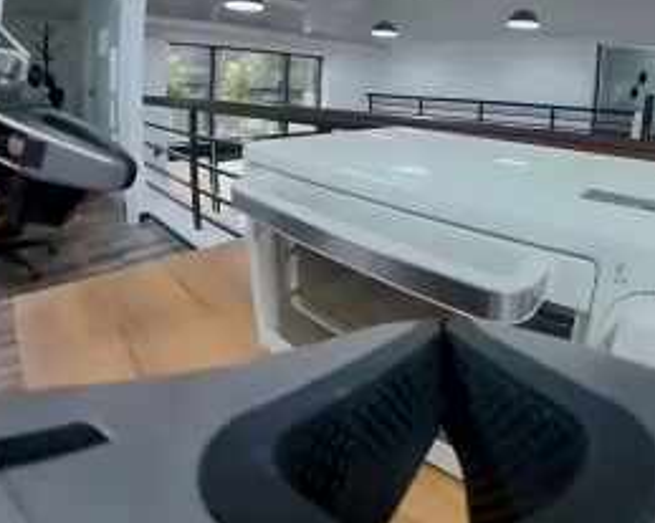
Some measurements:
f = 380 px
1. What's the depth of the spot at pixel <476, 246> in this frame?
9.0 inches
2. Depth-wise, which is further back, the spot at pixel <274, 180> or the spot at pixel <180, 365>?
The spot at pixel <180, 365>
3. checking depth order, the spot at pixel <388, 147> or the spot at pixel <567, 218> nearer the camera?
The spot at pixel <567, 218>
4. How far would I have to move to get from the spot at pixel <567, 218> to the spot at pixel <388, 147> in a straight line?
8.6 inches
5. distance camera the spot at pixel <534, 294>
7.1 inches
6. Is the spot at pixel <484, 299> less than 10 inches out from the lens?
Yes
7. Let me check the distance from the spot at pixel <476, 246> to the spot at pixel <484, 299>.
2.2 inches
